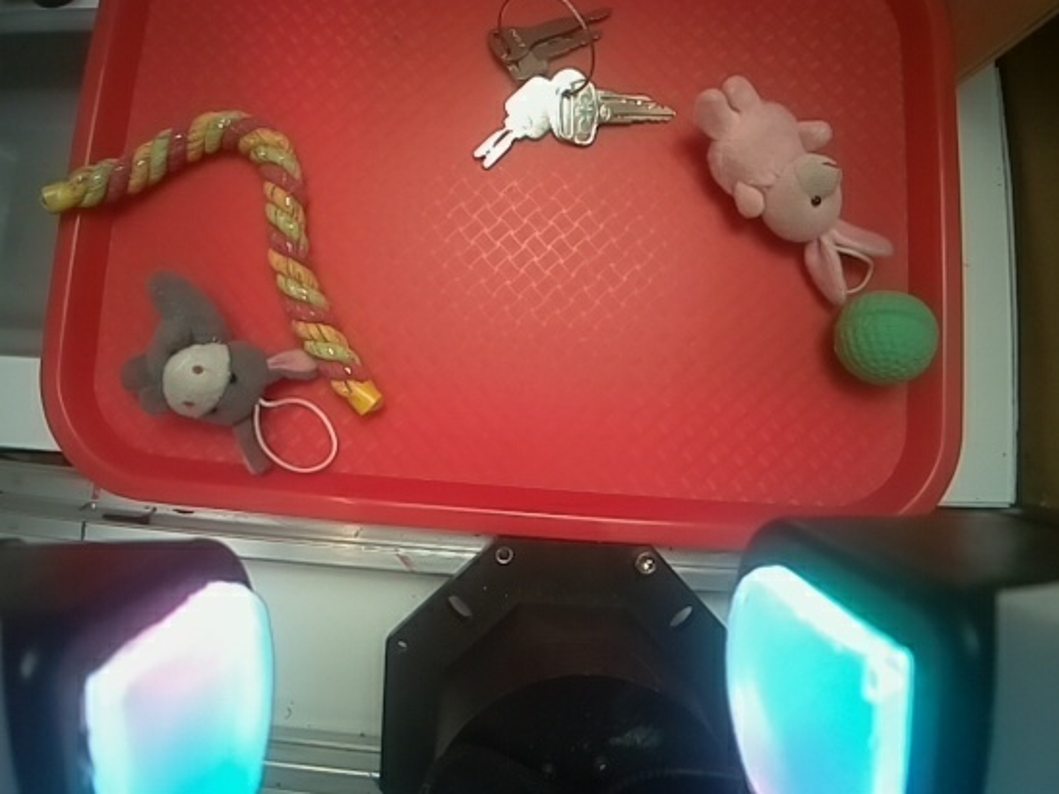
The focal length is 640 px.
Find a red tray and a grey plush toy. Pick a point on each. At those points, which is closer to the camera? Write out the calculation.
Red tray: pixel (473, 452), depth ≈ 28.5 cm
Grey plush toy: pixel (192, 372), depth ≈ 25.0 cm
Depths: 25.0 < 28.5
Closer: grey plush toy
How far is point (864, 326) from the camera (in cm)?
25.8
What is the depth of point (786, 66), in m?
0.300
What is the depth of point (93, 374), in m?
0.293
